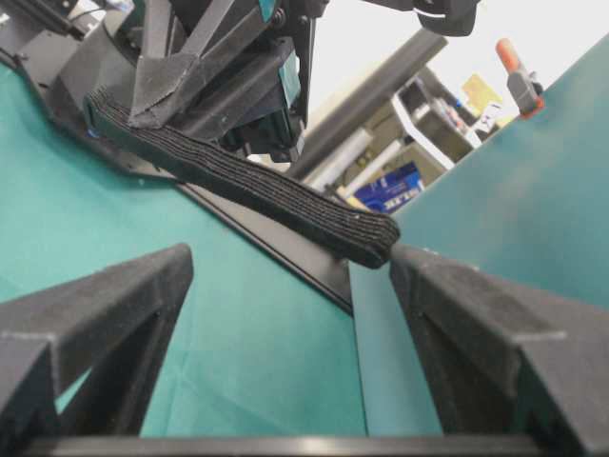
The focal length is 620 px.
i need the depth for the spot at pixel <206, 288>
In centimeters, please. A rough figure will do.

About 59 centimeters.

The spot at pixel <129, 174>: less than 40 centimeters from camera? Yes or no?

No.

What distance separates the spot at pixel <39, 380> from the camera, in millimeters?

78 millimeters from the camera.

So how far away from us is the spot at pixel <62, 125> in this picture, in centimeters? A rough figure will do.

Estimated at 58 centimeters.

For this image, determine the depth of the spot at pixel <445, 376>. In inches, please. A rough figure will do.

It's roughly 5 inches from the lens.

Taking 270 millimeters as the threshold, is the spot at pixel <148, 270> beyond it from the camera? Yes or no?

No.

